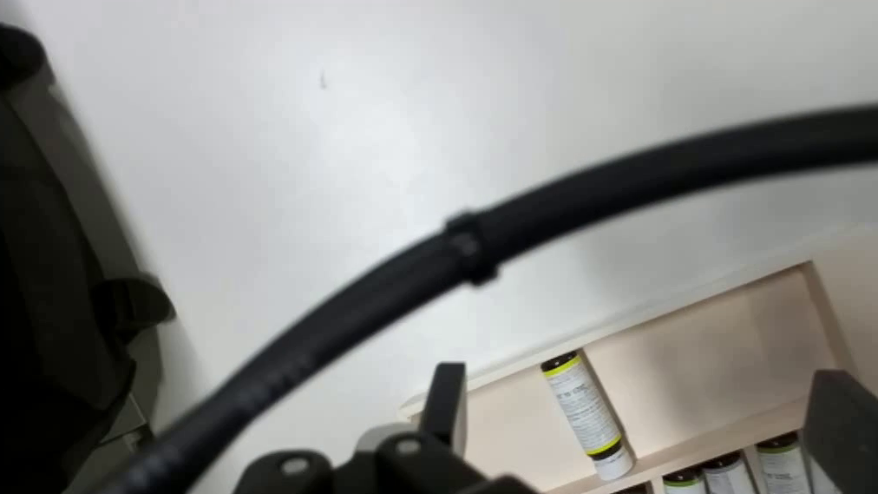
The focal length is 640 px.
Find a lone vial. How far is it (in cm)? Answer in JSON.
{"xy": [585, 411], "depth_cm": 36.9}
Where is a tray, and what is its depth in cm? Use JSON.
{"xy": [734, 338], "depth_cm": 37.7}
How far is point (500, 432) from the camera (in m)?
0.396
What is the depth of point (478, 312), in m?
0.394
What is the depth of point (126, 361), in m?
0.400
